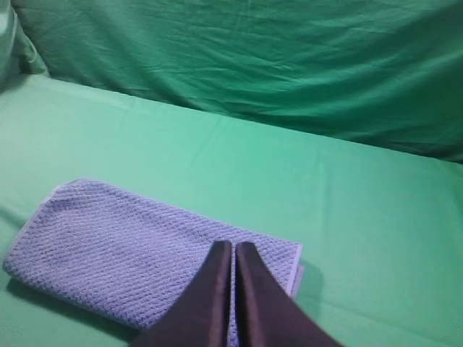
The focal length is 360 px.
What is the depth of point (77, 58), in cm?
92.2
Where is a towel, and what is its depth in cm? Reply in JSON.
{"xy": [114, 252], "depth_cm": 51.8}
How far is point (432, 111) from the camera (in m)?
0.652
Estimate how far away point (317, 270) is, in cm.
51.7
